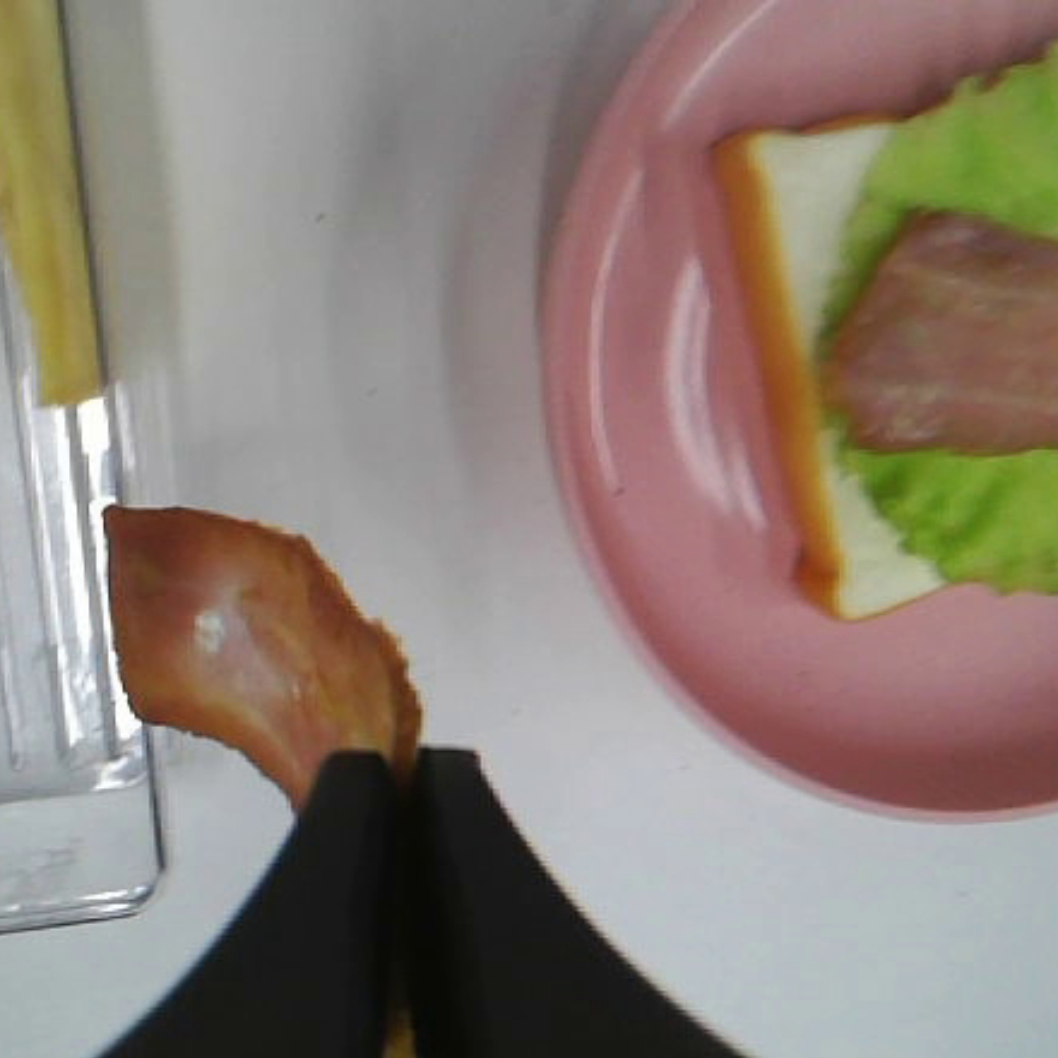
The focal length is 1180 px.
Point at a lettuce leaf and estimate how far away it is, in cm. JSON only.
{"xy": [1051, 150], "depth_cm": 24.8}
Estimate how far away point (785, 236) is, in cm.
24.8
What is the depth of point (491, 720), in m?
0.288
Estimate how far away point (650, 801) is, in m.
0.296
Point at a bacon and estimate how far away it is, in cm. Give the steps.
Pixel: (991, 337)
Edges: (992, 453), (1010, 230)
Apparent size = sqrt((1010 - 992)^2 + (453 - 230)^2) = 224 px
Actual size ≈ 4.6 cm
Depth = focal length * actual size / apparent size = 1180 * 4.6 / 224 = 24.2 cm
